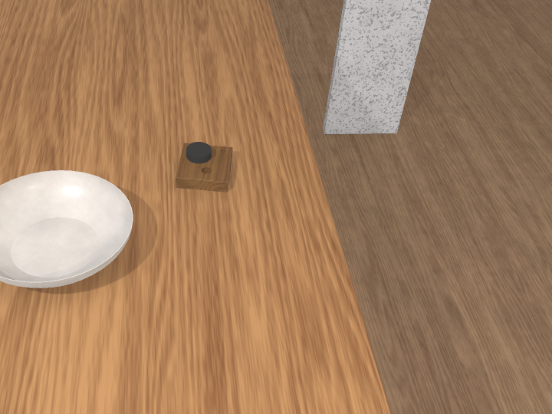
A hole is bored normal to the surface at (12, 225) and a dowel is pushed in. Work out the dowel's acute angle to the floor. 61°.
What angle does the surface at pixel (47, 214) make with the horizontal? 26°.
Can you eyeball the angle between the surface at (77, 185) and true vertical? 40°.
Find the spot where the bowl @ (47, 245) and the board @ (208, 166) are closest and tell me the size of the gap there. 4in.
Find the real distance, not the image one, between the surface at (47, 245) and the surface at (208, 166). 10in.
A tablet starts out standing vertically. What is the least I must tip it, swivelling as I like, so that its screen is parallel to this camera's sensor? 42°.
